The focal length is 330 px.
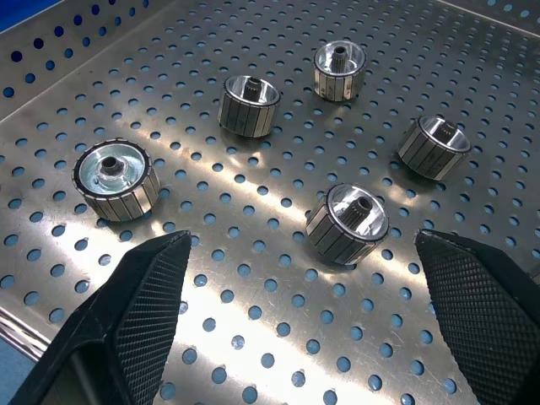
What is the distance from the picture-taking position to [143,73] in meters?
0.246

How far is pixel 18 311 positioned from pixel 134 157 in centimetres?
9.2

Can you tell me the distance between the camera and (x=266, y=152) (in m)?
0.221

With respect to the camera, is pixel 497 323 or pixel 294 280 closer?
pixel 497 323

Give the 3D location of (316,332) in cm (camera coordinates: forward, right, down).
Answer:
(16.6, 2.6, 6.6)

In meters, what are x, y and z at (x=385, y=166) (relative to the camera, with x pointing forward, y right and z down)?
(0.228, 0.082, -0.024)

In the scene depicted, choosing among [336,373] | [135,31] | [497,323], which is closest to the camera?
[497,323]

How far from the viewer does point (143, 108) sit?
0.230 metres

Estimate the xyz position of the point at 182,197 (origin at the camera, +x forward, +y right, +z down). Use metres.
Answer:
(0.198, -0.049, -0.003)

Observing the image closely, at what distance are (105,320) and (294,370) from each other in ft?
0.393

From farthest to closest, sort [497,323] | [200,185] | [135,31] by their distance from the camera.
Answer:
[135,31], [200,185], [497,323]

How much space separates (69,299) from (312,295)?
121 millimetres

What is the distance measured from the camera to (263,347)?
16.0 centimetres

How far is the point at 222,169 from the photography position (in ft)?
0.693

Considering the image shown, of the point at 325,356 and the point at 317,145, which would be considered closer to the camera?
the point at 325,356

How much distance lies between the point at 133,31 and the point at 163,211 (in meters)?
0.170

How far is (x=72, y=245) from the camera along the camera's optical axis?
0.176 m

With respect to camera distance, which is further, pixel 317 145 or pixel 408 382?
pixel 317 145

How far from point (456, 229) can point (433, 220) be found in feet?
0.049

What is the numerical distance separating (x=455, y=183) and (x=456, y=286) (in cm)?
16.9

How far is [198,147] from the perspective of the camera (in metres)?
0.217

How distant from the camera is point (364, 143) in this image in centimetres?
23.6

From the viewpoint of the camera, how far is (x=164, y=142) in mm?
217
